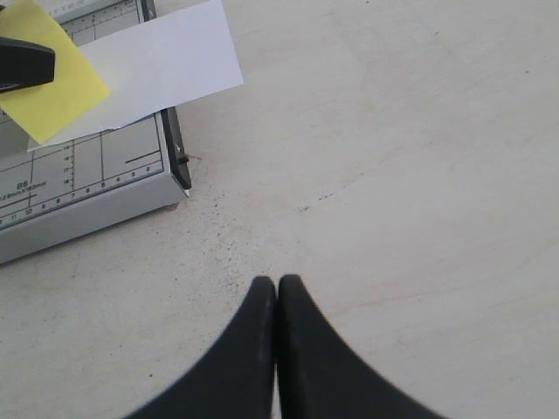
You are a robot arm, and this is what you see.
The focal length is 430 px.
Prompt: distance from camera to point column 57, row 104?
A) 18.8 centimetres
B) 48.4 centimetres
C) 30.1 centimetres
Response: C

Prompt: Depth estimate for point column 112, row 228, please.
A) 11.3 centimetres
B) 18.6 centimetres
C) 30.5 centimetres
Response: C

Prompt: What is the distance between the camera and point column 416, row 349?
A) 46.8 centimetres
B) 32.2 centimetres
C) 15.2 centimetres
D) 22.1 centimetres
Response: D

